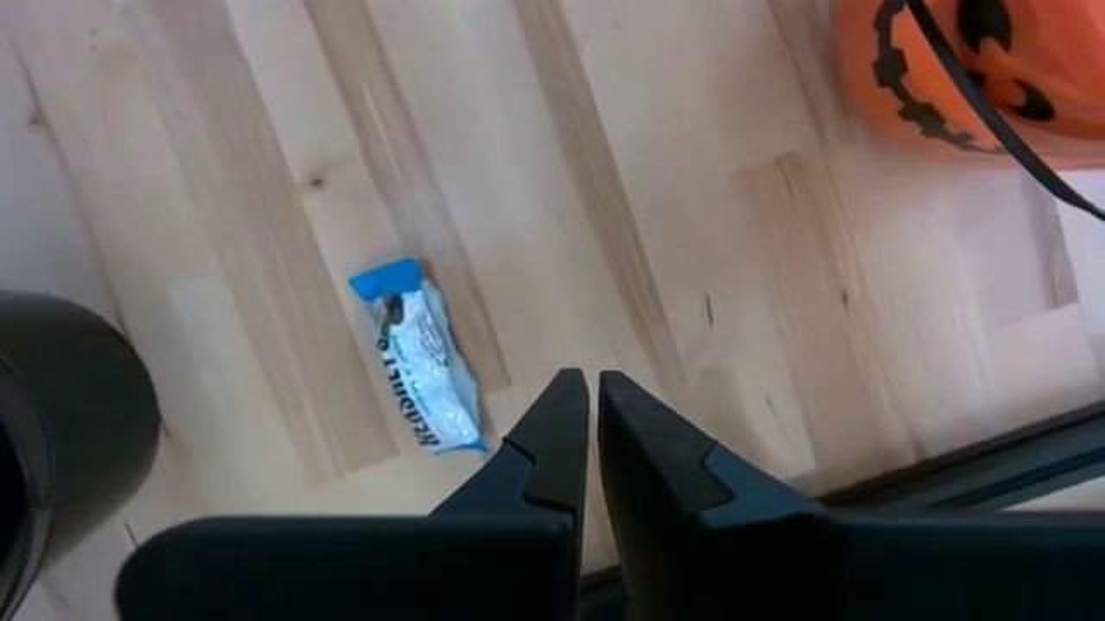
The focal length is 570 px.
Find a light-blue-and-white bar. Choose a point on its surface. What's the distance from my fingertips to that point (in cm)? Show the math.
Where the fingertips would meet: pixel (605, 402), depth ≈ 10.9 cm
Light-blue-and-white bar: pixel (423, 361), depth ≈ 22.8 cm
Ahead = object depth - fingertip depth = 22.8 - 10.9 = 11.9 cm
Right of the fingertips ≈ -6.2 cm
Down from the fingertips ≈ 0.3 cm
Distance = sqrt(ahead^2 + right^2 + down^2) = sqrt(11.9^2 + (-6.2)^2 + 0.3^2) = 13.4 cm
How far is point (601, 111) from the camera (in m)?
0.234
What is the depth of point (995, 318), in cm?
24.5
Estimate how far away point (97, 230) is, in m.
0.238
